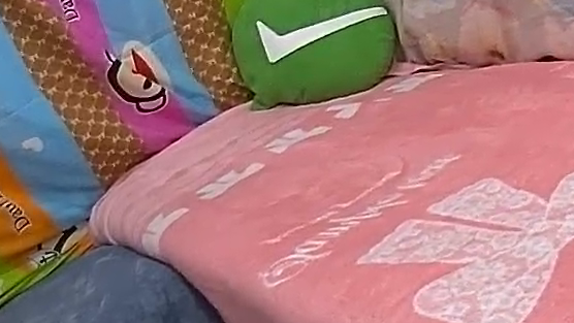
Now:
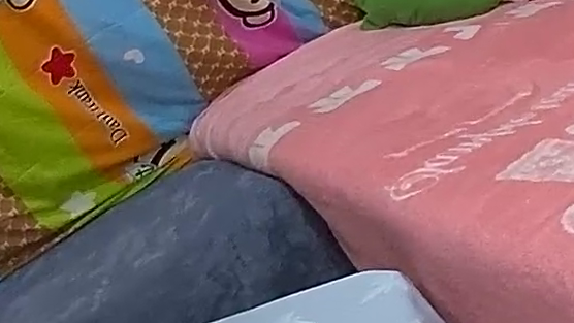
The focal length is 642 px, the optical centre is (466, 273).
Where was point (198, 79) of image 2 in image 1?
[96, 166]
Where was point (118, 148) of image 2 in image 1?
[21, 236]
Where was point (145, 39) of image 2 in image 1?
[43, 127]
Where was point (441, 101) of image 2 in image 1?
[317, 184]
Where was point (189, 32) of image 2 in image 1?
[85, 119]
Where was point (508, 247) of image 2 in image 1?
out of view
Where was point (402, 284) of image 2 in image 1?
out of view
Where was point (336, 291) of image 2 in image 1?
out of view
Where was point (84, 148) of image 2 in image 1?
out of view
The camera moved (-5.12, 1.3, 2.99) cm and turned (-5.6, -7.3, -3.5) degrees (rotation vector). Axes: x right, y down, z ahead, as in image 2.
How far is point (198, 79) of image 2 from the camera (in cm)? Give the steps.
Same point in image 1: (96, 166)
Lens distortion: too large to triangulate
Depth ≈ 110.7 cm
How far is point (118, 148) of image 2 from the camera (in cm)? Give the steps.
Same point in image 1: (21, 236)
Lens distortion: too large to triangulate
Depth ≈ 103.5 cm
